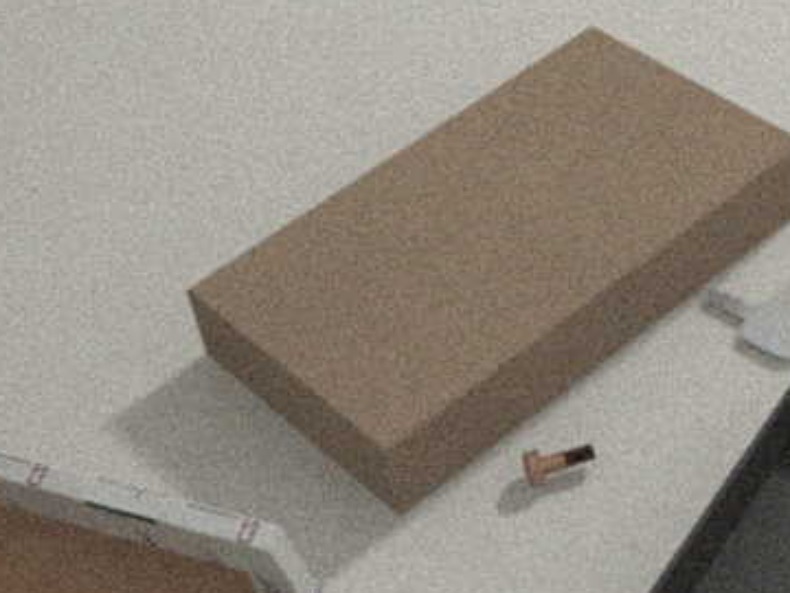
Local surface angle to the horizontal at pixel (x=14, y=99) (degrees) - 0°
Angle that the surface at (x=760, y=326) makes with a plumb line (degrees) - 89°
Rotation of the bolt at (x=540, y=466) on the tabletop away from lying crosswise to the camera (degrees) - 14°
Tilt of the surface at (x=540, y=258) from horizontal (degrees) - 0°
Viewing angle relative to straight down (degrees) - 47°
